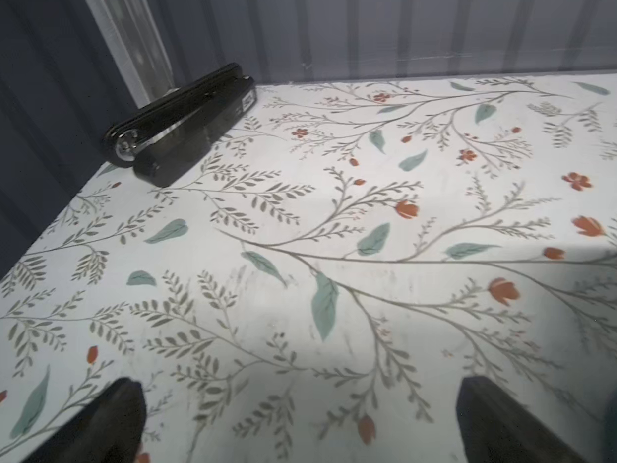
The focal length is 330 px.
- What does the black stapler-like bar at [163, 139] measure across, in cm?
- About 6.6 cm
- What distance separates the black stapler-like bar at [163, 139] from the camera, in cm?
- About 28.6 cm
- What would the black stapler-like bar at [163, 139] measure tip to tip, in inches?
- About 5.7 in
